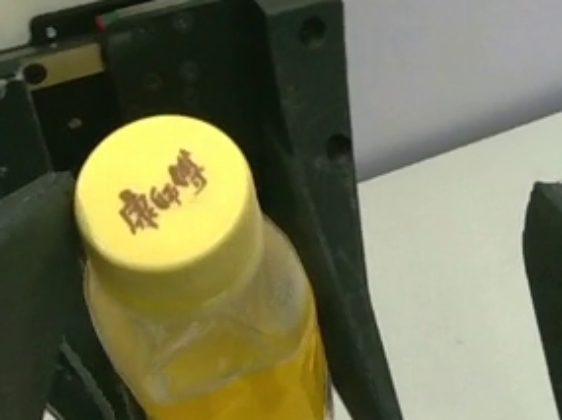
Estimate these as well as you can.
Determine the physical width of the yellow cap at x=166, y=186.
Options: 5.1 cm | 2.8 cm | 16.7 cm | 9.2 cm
2.8 cm
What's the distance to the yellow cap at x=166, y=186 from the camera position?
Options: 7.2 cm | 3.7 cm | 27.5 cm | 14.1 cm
14.1 cm
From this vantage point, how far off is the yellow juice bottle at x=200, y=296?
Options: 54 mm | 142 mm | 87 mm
142 mm
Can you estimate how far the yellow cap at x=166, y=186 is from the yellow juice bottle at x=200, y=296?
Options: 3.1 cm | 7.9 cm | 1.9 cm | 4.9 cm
1.9 cm
